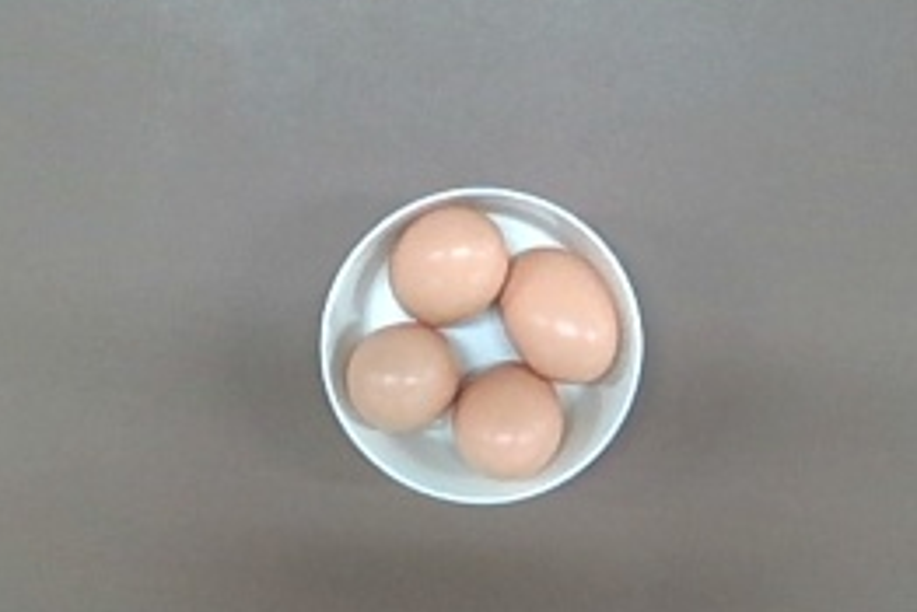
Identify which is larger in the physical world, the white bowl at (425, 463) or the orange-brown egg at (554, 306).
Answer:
The white bowl.
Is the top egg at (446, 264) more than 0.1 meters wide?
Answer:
Nope.
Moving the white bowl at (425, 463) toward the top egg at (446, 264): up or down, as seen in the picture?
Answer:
Up.
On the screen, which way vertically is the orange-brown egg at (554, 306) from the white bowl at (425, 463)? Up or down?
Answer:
Up.
